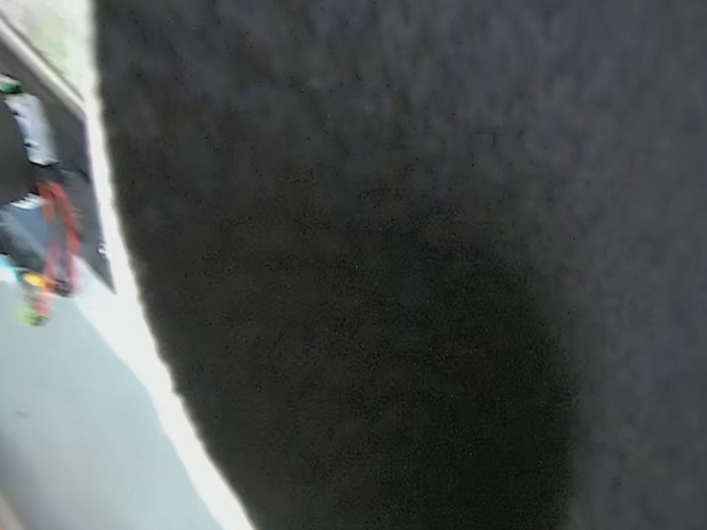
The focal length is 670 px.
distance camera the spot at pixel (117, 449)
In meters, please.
About 0.486 m.
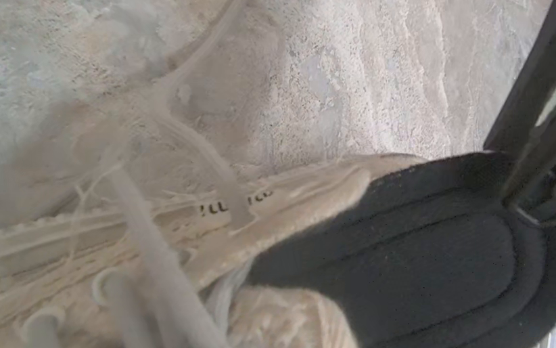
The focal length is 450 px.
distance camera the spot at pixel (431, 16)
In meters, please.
About 0.269 m.
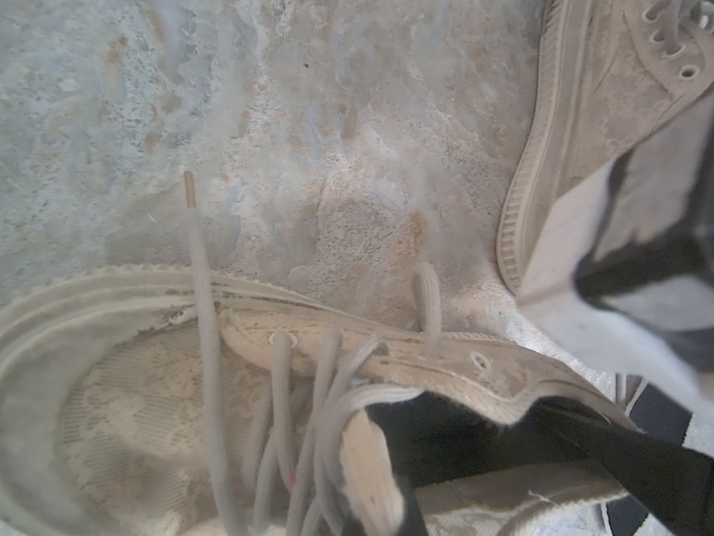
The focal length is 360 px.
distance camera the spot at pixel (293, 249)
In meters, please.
About 0.173 m.
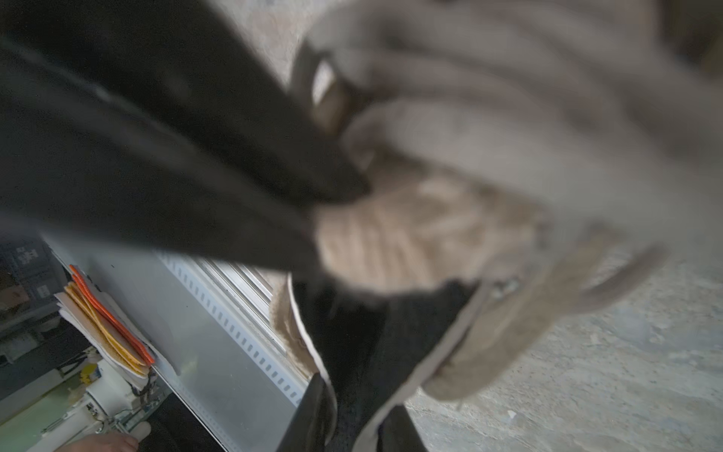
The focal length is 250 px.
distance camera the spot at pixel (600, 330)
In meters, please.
About 0.133 m.
